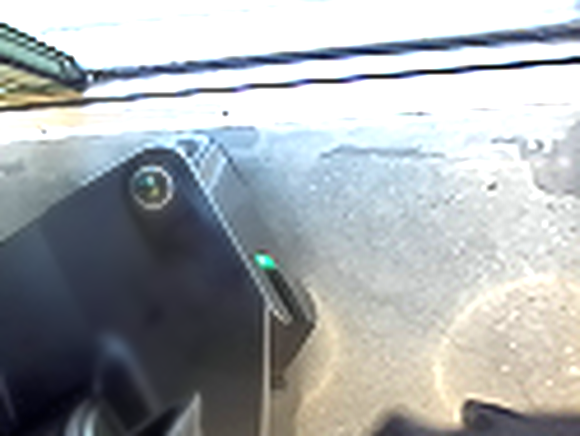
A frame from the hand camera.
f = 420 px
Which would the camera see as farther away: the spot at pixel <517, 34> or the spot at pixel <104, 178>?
The spot at pixel <517, 34>
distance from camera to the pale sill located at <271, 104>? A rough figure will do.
About 750 mm
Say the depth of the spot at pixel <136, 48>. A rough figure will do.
About 762 mm
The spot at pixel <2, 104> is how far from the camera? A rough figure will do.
About 807 mm
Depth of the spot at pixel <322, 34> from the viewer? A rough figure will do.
About 718 mm
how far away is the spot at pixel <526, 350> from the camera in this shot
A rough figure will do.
About 760 mm
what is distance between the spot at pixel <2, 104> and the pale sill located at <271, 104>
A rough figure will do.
About 537 mm
